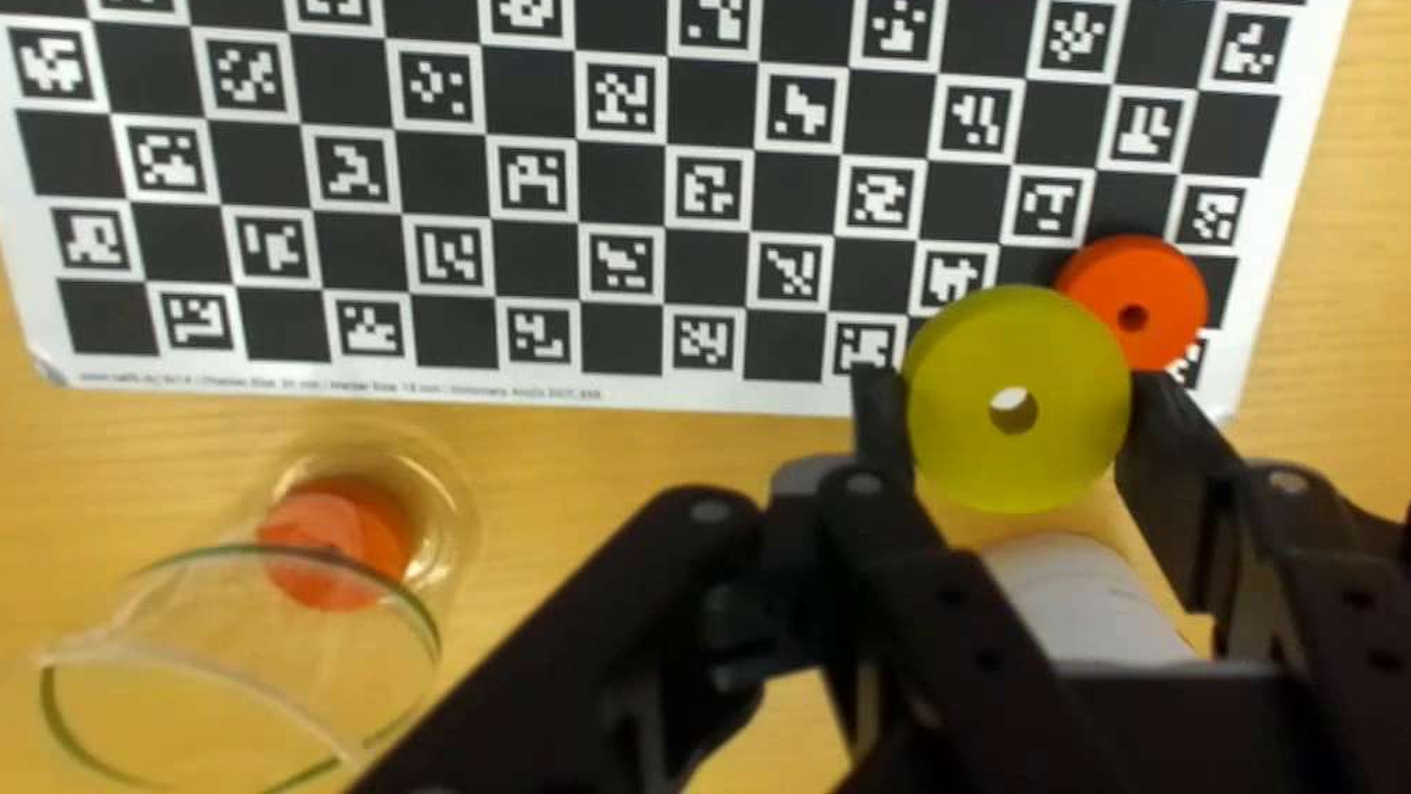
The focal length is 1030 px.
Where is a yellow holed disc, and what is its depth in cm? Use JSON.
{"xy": [1014, 371], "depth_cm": 16.5}
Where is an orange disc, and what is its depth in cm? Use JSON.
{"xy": [1133, 279], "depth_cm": 24.3}
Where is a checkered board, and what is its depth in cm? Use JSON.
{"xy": [535, 94], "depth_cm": 22.7}
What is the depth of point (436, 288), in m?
0.245
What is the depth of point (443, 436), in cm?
26.8
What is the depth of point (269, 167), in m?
0.231
